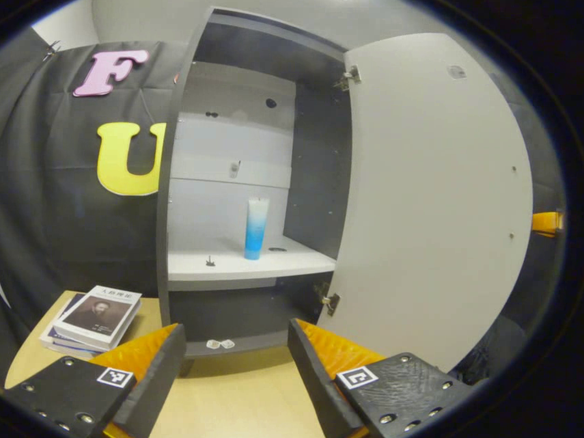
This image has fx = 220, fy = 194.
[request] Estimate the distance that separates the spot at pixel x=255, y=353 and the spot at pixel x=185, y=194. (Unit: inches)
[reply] 23.3 in
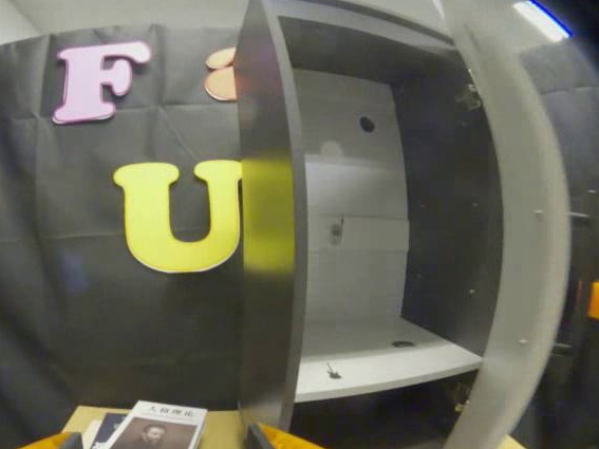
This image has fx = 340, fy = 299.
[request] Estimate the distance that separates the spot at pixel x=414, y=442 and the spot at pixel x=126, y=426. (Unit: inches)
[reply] 22.7 in
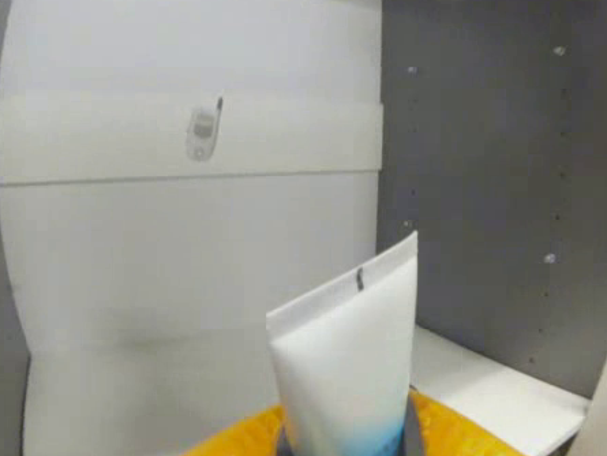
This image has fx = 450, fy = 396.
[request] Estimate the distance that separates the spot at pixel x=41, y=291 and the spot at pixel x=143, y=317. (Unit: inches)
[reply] 4.4 in
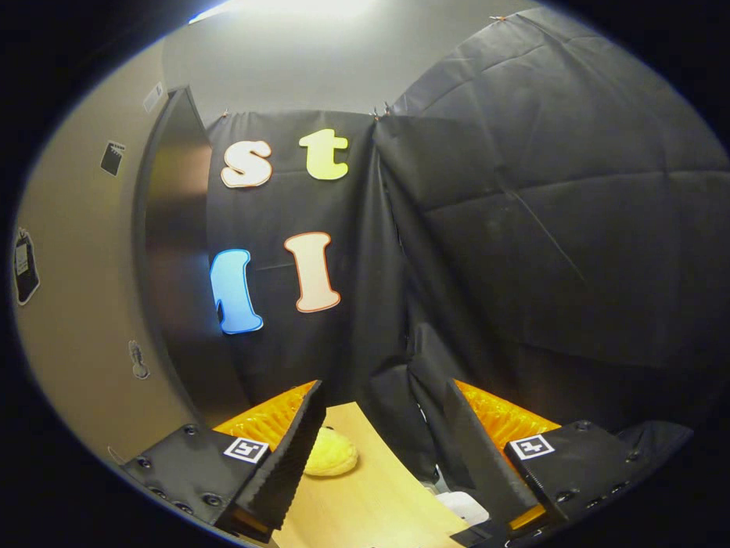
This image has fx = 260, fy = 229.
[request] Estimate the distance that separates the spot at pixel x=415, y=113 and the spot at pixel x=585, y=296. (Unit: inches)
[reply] 29.6 in
